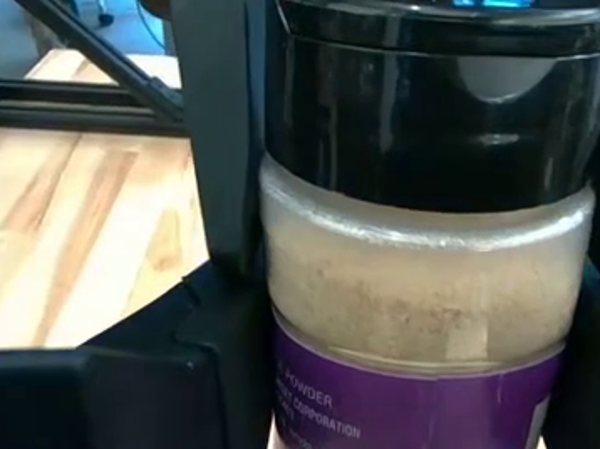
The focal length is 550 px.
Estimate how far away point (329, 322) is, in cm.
6.6
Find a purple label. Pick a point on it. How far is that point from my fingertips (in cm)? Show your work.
Where the fingertips would meet: pixel (405, 241), depth ≈ 10.9 cm
Purple label: pixel (408, 394), depth ≈ 6.5 cm
Ahead = object depth − fingertip depth = 6.5 − 10.9 = -4.4 cm
Right of the fingertips ≈ -0.4 cm
Down from the fingertips ≈ 1.1 cm
Straight-line distance = √(ahead² + right² + down²) = √((-4.4)² + (-0.4)² + 1.1²) = 4.6 cm
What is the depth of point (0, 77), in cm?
62.3
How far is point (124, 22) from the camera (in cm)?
256.2
